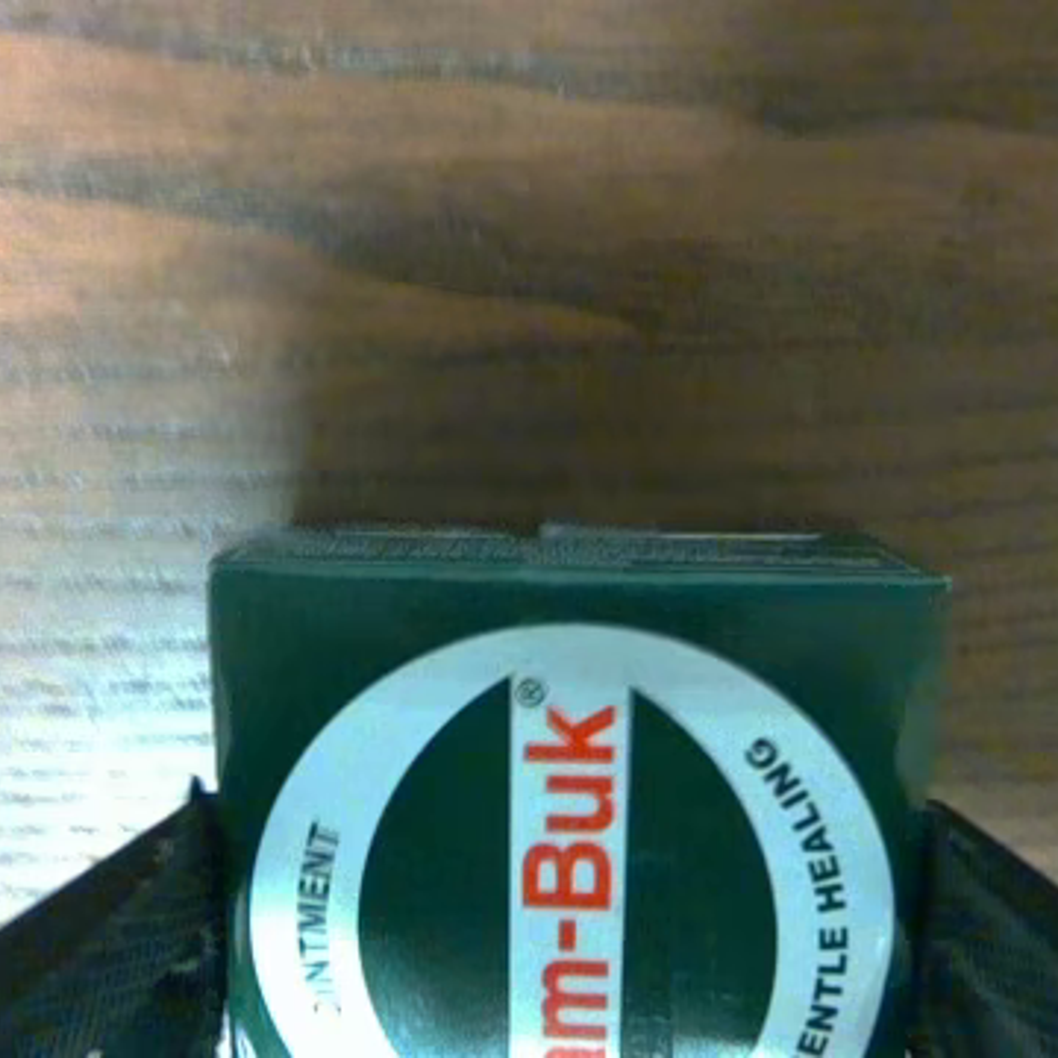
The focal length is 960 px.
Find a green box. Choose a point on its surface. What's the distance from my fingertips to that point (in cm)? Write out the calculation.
Where the fingertips would meet: pixel (565, 875), depth ≈ 9.5 cm
Green box: pixel (580, 730), depth ≈ 7.7 cm
Forward = object depth - fingertip depth = 7.7 - 9.5 = -1.8 cm
Right of the fingertips ≈ 0.1 cm
Down from the fingertips ≈ -1.8 cm
Distance = √(forward² + right² + down²) = √((-1.8)² + 0.1² + (-1.8)²) = 2.5 cm
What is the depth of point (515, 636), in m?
0.076
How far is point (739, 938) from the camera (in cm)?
7.9
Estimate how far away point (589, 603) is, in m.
0.076
